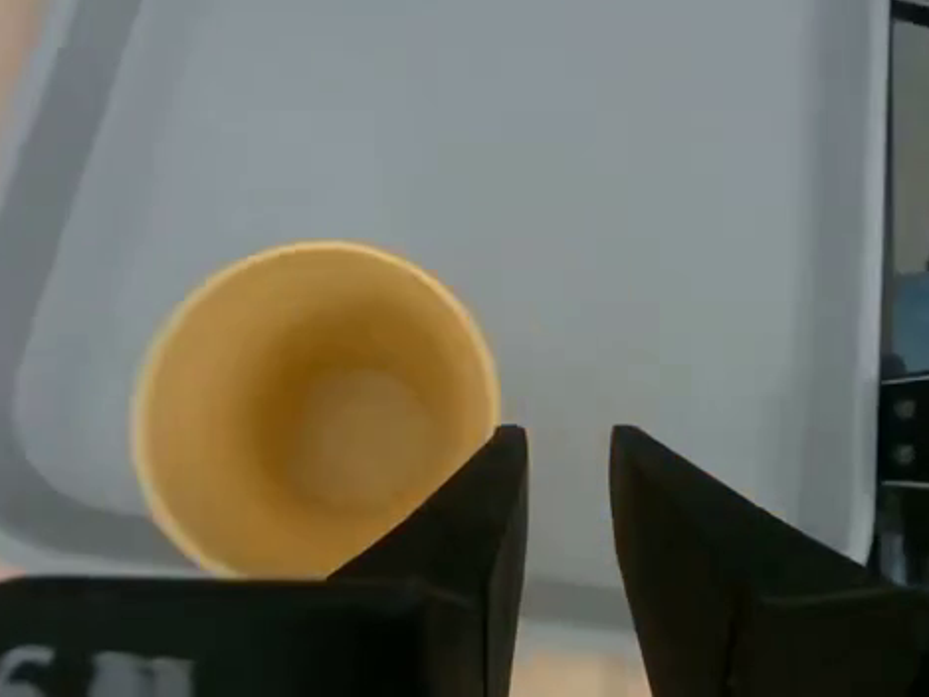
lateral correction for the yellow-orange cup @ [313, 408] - left
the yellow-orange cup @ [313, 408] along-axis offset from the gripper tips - 11.1 cm
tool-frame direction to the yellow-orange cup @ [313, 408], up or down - down
